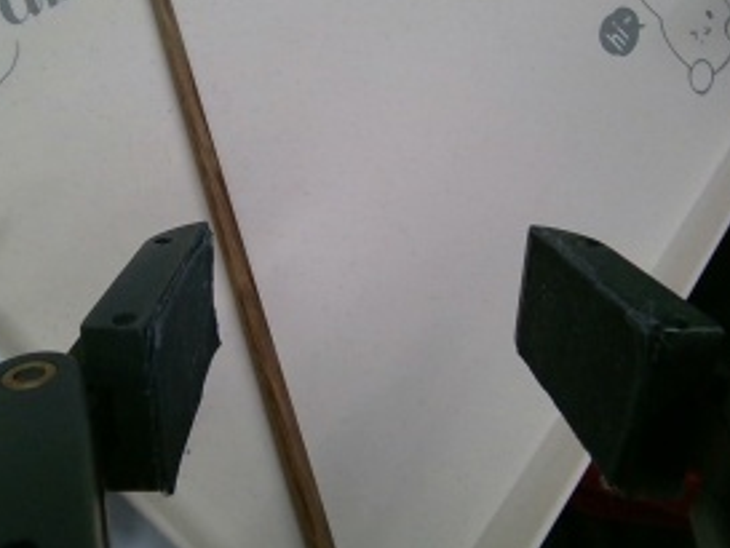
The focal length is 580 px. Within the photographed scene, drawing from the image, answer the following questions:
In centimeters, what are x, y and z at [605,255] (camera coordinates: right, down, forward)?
(3.8, -0.3, 9.6)

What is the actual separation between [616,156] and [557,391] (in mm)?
178

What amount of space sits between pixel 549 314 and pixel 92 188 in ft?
0.387

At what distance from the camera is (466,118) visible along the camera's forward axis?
214 millimetres

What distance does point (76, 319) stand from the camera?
0.141 m

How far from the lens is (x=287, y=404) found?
0.160m

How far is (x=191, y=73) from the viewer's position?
0.548 ft

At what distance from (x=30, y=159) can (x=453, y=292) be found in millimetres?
133

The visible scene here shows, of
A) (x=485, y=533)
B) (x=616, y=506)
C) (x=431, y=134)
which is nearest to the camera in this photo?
(x=485, y=533)

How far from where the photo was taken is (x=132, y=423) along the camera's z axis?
0.071 meters

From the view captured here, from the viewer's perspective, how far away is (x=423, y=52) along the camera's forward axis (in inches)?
8.31

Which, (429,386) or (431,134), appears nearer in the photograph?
(429,386)

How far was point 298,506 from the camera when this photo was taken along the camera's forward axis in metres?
0.157

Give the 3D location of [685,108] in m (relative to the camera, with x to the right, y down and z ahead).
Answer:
(0.144, -0.075, 0.273)

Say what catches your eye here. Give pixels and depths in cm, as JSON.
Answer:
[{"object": "stick", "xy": [231, 260], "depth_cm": 16.1}]

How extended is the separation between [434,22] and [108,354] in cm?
18.9

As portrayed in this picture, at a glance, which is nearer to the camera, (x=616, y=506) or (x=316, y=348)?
(x=316, y=348)

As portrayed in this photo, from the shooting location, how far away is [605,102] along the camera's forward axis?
0.819 feet
